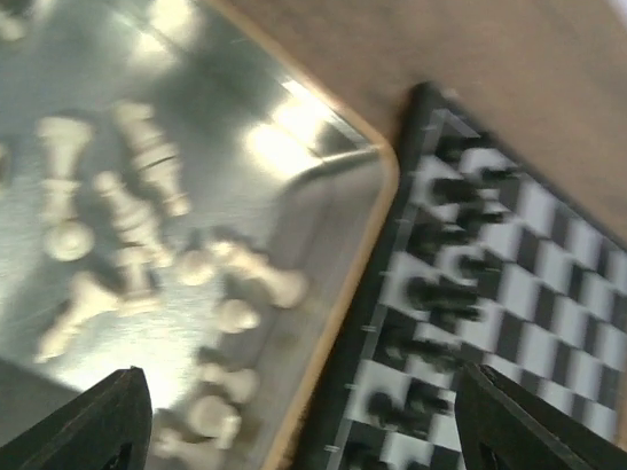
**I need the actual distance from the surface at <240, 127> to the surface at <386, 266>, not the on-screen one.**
4.3 inches

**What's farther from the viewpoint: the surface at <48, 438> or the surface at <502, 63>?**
The surface at <502, 63>

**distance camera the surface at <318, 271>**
8.5 inches

